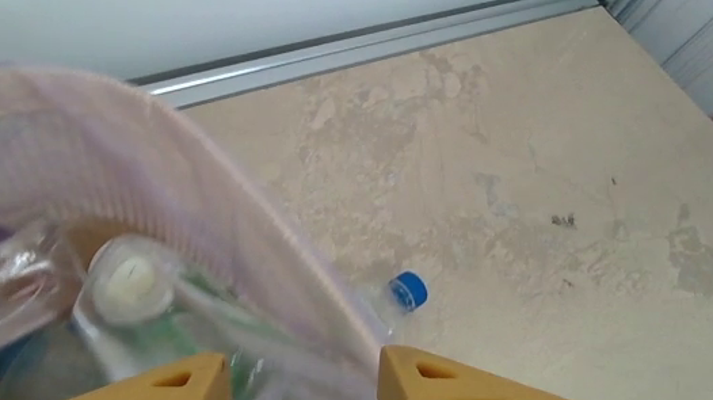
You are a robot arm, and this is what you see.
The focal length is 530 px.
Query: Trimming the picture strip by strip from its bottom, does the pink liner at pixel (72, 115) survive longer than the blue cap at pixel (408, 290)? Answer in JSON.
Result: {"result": "yes"}
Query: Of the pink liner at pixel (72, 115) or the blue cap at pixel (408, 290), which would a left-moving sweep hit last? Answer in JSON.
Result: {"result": "the pink liner"}
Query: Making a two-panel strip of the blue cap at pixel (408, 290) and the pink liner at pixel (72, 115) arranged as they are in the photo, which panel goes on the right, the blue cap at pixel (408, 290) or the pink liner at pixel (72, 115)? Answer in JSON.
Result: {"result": "the blue cap"}
